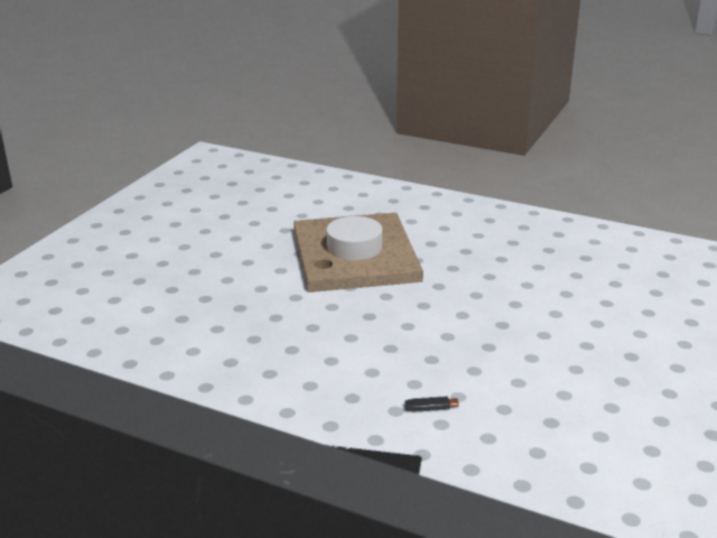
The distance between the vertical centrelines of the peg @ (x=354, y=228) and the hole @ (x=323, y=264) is 42 mm.
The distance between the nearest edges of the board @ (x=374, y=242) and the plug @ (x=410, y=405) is 167 mm.
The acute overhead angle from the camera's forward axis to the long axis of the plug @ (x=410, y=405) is 84°.
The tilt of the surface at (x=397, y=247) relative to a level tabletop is 0°.
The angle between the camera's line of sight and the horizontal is 30°.
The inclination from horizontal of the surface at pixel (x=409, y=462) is 0°.
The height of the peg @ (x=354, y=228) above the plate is 19 mm.
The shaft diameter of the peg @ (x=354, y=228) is 51 mm.
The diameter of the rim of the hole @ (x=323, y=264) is 17 mm.
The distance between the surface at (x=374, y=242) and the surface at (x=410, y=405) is 210 mm.
